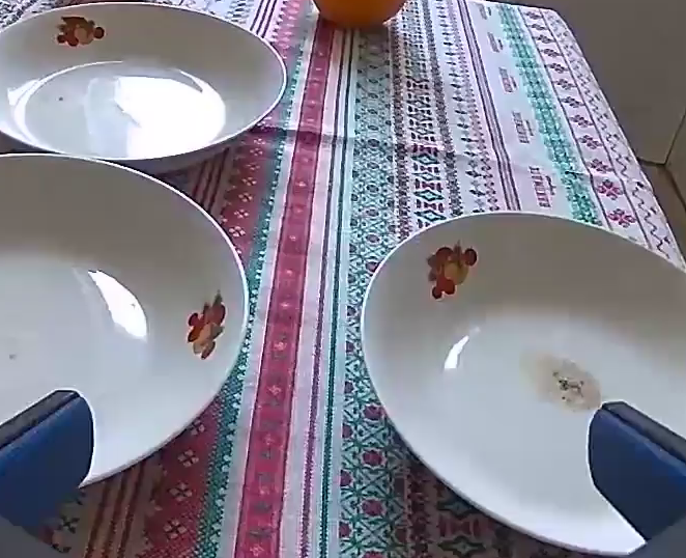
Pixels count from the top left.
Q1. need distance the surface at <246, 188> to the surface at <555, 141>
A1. 22.1 centimetres

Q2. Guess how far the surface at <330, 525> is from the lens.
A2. 25.3 centimetres

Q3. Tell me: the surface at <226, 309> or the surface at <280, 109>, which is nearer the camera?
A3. the surface at <226, 309>

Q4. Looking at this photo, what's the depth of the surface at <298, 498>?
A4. 25.9 centimetres

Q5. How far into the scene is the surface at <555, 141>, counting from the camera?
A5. 49.4 centimetres

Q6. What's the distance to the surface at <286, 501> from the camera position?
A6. 25.8 centimetres

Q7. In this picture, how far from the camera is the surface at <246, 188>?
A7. 39.3 centimetres

